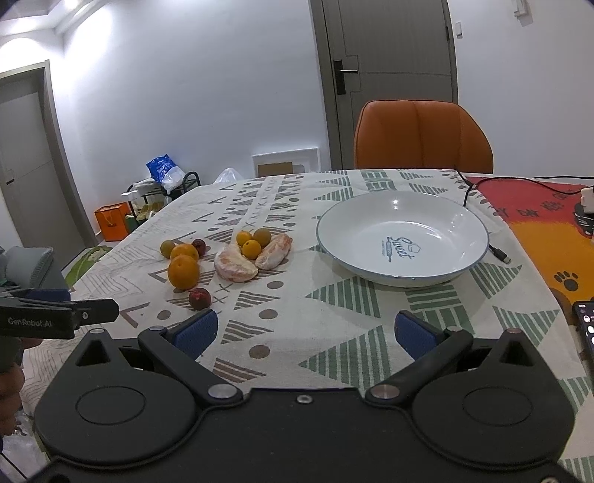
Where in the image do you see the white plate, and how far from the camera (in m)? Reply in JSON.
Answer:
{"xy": [457, 217], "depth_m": 0.328}

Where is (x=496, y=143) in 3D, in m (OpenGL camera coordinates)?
(0.969, 0.513, -1.087)

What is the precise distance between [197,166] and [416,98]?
5.335 ft

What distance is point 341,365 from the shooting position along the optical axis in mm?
206

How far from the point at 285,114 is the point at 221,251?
1.576 m

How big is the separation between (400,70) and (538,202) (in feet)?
4.686

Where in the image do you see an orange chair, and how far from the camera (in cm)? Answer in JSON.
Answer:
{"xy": [423, 135], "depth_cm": 80.1}

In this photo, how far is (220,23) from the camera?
1.354 metres

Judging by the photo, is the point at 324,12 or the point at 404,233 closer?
the point at 404,233

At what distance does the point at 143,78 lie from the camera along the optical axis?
1.580 m

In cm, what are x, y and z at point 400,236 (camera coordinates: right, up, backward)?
(12.5, 1.2, -35.0)

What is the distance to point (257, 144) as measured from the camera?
1802 millimetres

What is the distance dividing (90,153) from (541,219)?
3.051m

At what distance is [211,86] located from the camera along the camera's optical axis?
1.610 metres

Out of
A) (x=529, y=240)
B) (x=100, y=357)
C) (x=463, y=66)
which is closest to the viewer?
(x=100, y=357)

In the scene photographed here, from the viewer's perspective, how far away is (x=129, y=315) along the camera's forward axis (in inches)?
11.13

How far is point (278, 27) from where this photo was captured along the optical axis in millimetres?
1356

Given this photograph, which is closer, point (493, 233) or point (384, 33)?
point (493, 233)

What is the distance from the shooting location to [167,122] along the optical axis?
1.770 m
